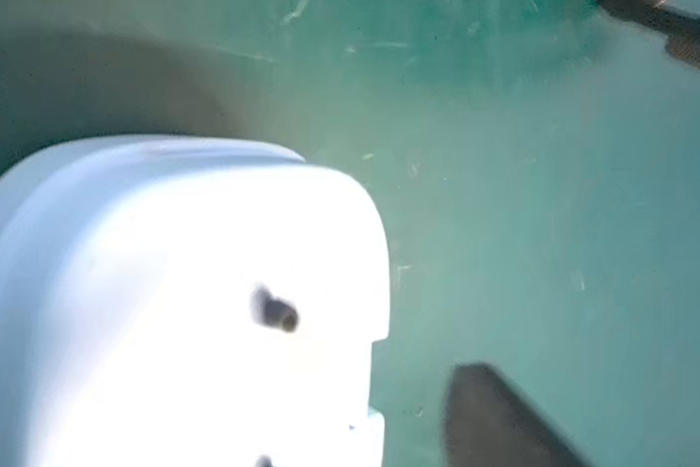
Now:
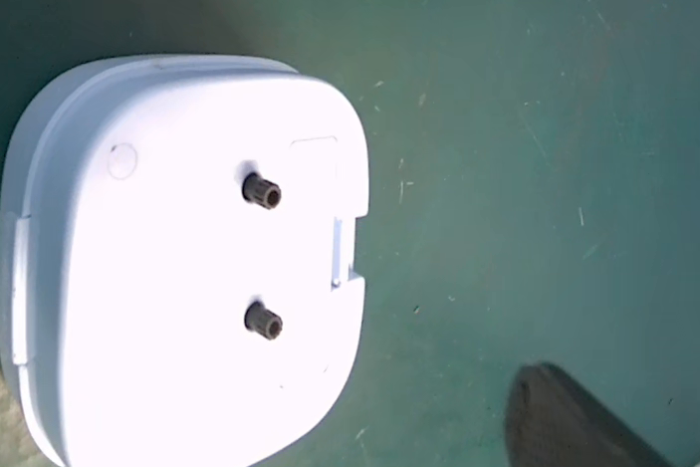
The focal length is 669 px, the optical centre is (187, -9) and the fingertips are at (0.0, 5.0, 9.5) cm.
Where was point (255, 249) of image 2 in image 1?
[267, 389]
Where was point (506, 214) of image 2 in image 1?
[507, 288]
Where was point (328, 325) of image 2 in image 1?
out of view
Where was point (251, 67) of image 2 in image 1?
[253, 154]
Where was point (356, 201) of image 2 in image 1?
[377, 319]
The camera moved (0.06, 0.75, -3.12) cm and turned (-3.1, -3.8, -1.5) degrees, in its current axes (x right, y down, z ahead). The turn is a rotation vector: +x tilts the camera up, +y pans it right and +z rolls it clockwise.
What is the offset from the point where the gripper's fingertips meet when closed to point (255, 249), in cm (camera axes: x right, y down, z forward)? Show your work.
Match in image 1: (267, 389)
Lens distortion: small
Without the rotation = (267, 389) rotated by (3.1, 3.8, 1.5) degrees = (300, 347)
Parallax in y = 347 - 249 = 98 px
Pixels from centre = 347 - (-9) = 356 px
Depth = (focal length * move down - pixels from centre * move ahead) / parallax = (669 * 0.75 - 356 * (-3.12)) / 98 = (501.75 - (-1110.72)) / 98 = 1612.47 / 98 = 16.5 cm
Right of the camera ≈ 1.7 cm
Down from the camera ≈ 5.9 cm
Offset = (right, down, depth) - fingertips = (1.7, 5.9, 16.5) - (0.0, 5.0, 9.5) = (1.7, 0.9, 7.0) cm
Between the fingers? no
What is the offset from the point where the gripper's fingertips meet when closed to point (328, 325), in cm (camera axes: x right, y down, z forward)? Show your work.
Match in image 1: out of view, so can't triangulate
Depth ≈ 17.2 cm
Right of the camera ≈ 3.6 cm
Down from the camera ≈ 8.0 cm
Offset = (right, down, depth) - fingertips = (3.6, 8.0, 17.2) - (0.0, 5.0, 9.5) = (3.6, 3.0, 7.7) cm
Between the fingers? no
